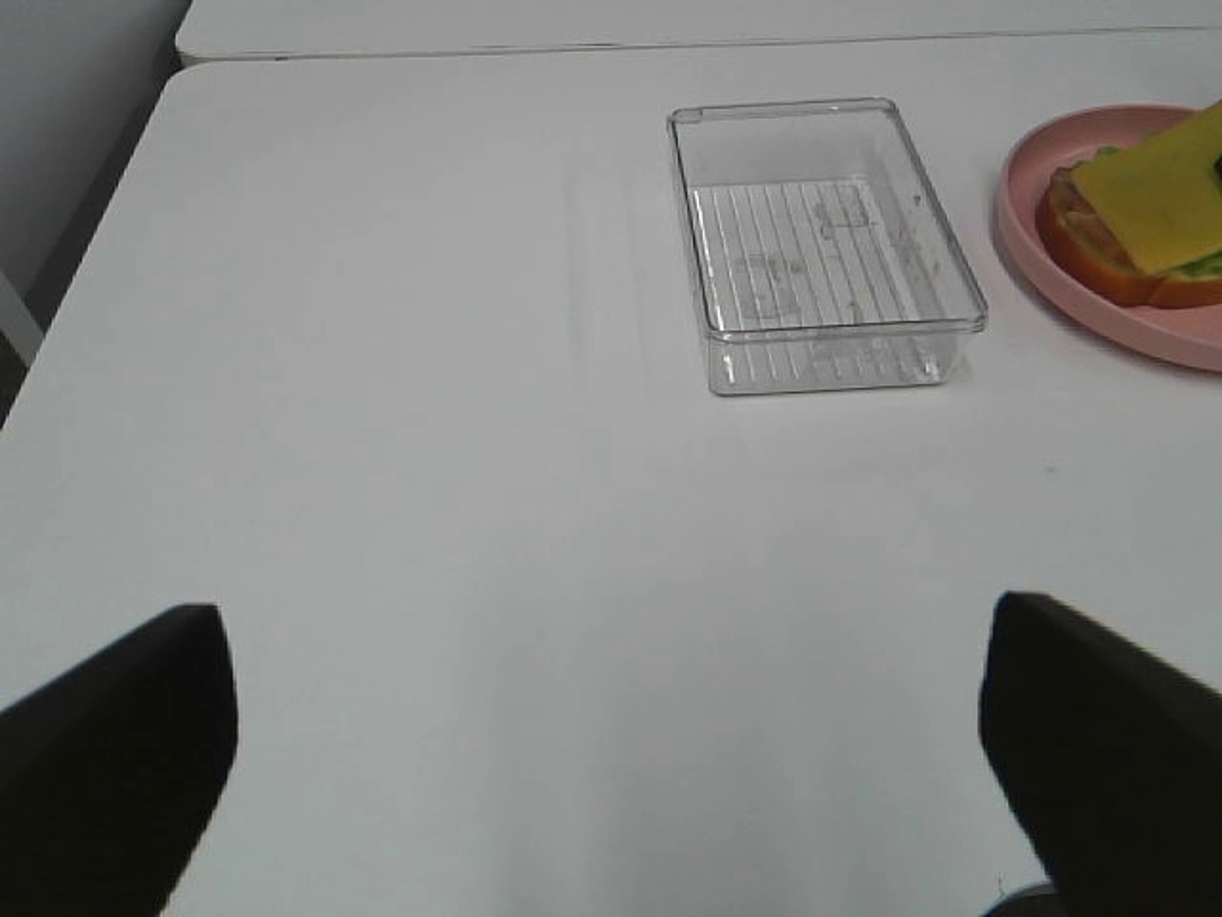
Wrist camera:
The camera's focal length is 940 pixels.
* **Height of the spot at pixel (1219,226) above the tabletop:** 4 cm
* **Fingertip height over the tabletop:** 25 cm
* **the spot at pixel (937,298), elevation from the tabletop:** 2 cm
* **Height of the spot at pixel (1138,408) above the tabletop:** 0 cm
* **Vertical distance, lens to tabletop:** 36 cm
